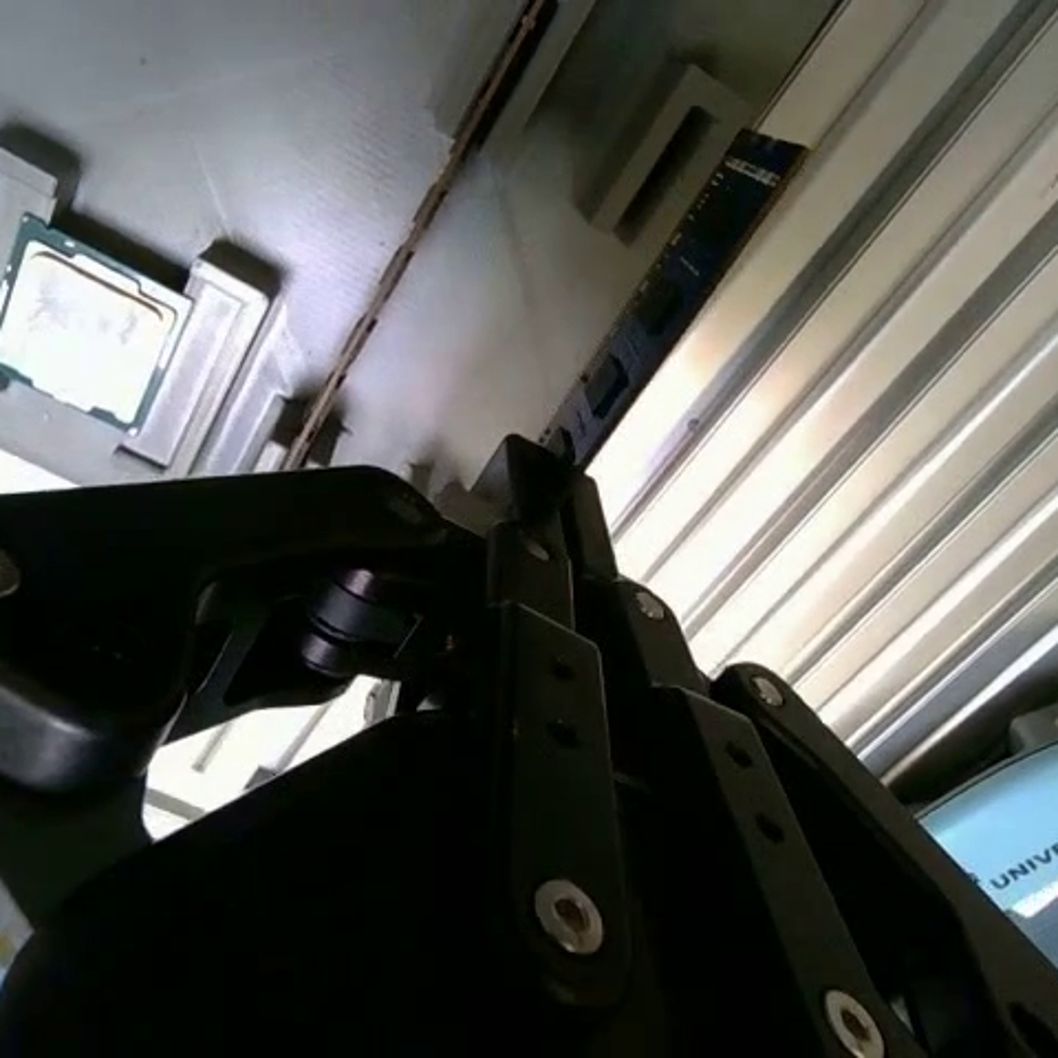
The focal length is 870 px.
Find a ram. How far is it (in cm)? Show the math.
Position in the image: (679, 270)
Edge pixels: (568, 452), (774, 139)
Span in pixels = √((774 - 568)² + (452 - 139)²) = 375 px
Physical span ≈ 5.7 cm
Depth = focal length · physical span / span in pixels = 870 · 5.7 / 375 = 13.2 cm
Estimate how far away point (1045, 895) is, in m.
0.274
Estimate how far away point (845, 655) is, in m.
0.267
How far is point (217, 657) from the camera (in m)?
0.092
